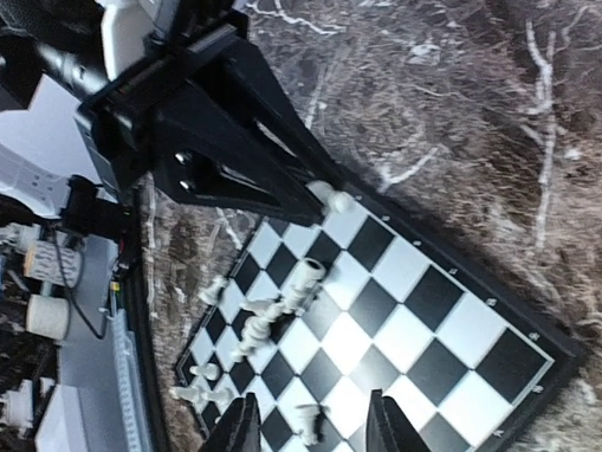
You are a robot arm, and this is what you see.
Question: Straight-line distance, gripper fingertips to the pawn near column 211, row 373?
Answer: 29.2 centimetres

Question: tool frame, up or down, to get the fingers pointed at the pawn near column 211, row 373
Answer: down

